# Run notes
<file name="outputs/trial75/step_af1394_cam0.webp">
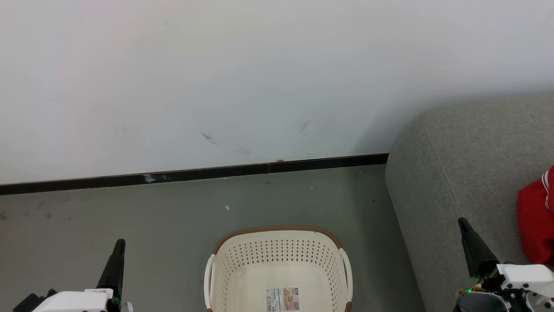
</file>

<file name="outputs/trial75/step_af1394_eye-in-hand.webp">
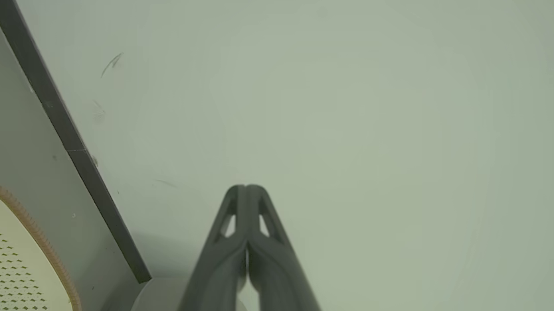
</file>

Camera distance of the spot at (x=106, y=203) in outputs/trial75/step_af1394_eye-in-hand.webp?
roughly 72.1cm
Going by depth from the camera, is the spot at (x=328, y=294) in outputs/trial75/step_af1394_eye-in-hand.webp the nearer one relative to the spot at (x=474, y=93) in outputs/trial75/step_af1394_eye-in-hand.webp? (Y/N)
N
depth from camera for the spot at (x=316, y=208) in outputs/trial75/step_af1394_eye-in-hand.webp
roughly 68.3cm
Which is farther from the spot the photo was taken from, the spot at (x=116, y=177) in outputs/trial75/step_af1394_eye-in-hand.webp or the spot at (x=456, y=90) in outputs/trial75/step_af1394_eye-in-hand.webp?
the spot at (x=116, y=177) in outputs/trial75/step_af1394_eye-in-hand.webp
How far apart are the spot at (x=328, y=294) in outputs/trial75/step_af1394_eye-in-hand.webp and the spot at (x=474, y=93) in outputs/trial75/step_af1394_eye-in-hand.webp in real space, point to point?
roughly 57.0cm
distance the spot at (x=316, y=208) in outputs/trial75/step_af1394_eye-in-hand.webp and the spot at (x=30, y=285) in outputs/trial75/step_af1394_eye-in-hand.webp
roughly 50.4cm
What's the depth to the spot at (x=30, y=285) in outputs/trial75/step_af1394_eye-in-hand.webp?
roughly 42.7cm
